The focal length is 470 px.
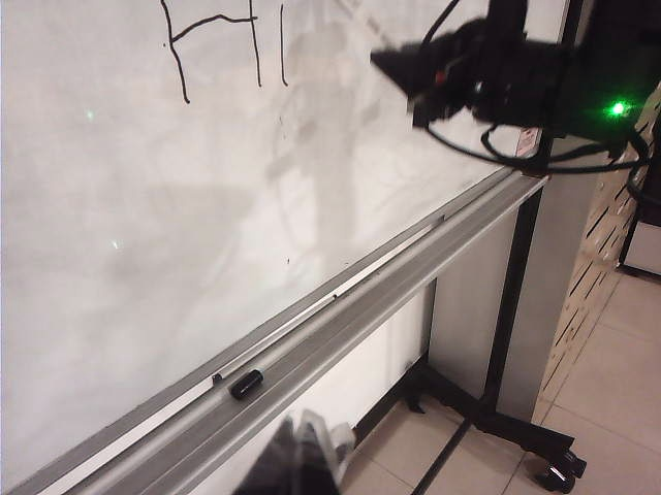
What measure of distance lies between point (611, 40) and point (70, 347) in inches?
15.92

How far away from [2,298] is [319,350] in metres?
0.308

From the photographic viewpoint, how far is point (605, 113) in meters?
0.292

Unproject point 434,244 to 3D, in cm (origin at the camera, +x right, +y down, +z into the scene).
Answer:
(14.9, -0.6, 73.4)

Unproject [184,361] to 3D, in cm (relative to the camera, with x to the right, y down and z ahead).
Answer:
(-14.1, 10.3, 42.9)

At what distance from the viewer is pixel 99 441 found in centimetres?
38.1

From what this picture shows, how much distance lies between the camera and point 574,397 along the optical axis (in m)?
1.714

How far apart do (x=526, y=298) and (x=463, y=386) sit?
0.442 m

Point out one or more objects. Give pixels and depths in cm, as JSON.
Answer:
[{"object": "green light", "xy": [619, 108], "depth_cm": 28.6}, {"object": "black letters", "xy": [218, 18], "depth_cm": 33.9}, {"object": "whiteboard tray", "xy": [341, 325], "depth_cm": 56.1}]

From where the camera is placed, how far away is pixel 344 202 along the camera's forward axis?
1.784 feet

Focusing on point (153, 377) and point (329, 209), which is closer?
point (153, 377)

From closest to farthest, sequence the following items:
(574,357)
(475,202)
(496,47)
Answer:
1. (496,47)
2. (475,202)
3. (574,357)

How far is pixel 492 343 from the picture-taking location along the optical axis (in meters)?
1.432

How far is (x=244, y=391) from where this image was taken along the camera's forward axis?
1.518 ft

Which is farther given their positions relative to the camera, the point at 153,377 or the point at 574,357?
the point at 574,357

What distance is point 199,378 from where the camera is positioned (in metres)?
0.448

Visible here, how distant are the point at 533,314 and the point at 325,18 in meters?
1.136

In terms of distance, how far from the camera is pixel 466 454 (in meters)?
1.510
